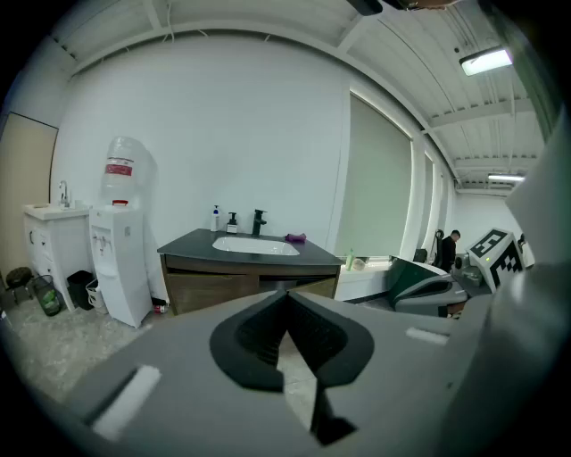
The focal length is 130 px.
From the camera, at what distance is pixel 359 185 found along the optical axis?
134.9cm

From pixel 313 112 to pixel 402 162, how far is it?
172.3cm

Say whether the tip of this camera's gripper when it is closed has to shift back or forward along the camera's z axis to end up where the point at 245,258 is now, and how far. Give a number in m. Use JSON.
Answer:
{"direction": "forward", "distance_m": 0.403}

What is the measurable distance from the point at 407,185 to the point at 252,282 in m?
2.553

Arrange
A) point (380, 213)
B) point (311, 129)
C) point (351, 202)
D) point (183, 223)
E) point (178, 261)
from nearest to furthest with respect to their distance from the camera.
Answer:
point (178, 261) < point (183, 223) < point (311, 129) < point (351, 202) < point (380, 213)

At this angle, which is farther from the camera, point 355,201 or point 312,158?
point 355,201

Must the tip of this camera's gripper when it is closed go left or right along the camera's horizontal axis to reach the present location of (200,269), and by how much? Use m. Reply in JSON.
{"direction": "left", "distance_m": 0.329}

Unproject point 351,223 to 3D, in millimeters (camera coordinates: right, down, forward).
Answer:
(728, -42, 1387)

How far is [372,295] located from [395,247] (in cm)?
87.6

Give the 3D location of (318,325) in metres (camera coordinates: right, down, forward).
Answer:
(0.019, 0.056, 0.066)

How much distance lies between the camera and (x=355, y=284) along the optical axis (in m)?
1.365

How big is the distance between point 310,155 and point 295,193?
1.083ft

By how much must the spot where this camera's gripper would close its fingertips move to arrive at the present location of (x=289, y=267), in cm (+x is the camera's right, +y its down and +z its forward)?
(0.8, 11.3, 43.5)

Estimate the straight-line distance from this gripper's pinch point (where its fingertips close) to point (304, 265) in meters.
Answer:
0.470

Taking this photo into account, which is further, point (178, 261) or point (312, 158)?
point (312, 158)

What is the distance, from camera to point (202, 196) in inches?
31.64

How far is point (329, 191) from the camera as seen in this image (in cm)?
107.0

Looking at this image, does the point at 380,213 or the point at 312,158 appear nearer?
the point at 312,158

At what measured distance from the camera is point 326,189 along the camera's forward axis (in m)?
1.059

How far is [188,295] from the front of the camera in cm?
44.1

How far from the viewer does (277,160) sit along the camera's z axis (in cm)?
90.4

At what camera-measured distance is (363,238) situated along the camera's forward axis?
1485mm

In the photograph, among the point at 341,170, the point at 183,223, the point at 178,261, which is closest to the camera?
the point at 178,261

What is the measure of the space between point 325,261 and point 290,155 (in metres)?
0.777

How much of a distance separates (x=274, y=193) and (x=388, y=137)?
6.340 feet

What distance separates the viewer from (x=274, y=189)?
3.060ft

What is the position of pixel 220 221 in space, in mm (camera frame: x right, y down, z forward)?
(-443, -38, 866)
